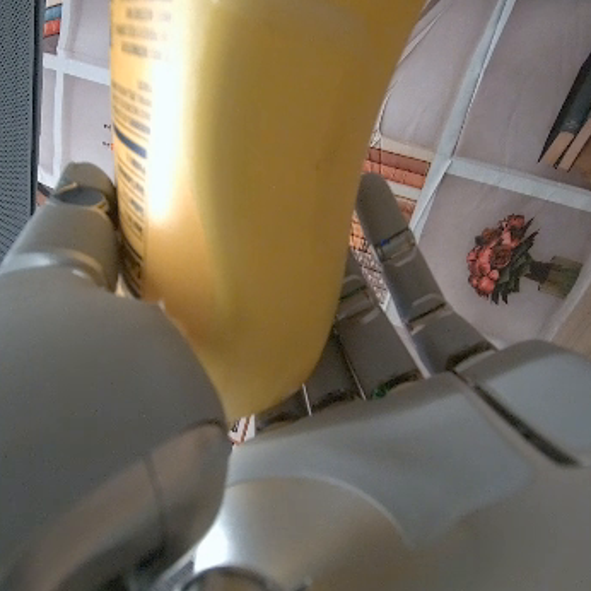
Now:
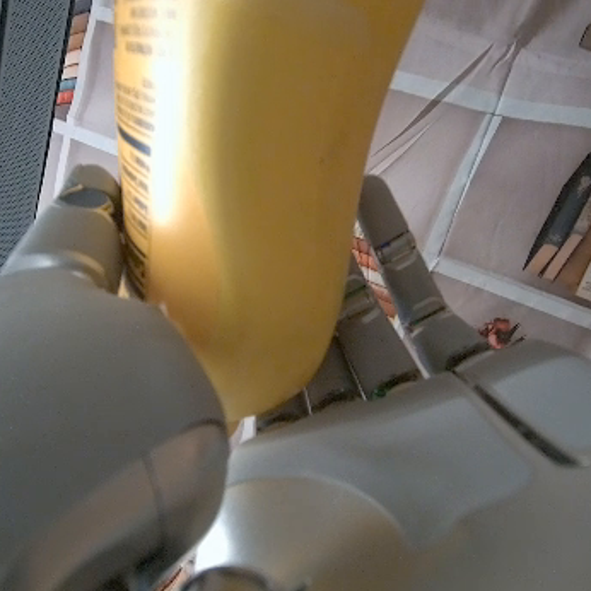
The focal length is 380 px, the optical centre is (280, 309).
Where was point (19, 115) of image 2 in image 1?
[1, 60]
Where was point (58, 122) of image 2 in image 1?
[48, 57]
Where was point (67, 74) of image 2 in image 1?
[50, 2]
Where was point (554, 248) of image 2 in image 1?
[570, 136]
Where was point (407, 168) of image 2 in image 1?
[419, 63]
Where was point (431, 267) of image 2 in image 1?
[444, 169]
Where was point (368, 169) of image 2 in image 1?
hidden
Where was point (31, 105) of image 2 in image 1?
[11, 48]
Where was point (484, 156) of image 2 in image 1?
[498, 42]
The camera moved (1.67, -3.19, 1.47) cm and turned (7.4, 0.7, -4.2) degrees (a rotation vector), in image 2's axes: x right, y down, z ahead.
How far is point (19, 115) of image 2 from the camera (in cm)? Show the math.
Same point in image 1: (1, 60)
Lens distortion: small, but non-square pixels can throw off triangulation
Estimated depth ≈ 120.8 cm
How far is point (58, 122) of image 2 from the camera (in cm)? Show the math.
Same point in image 1: (48, 57)
Lens distortion: small, but non-square pixels can throw off triangulation
Estimated depth ≈ 63.8 cm
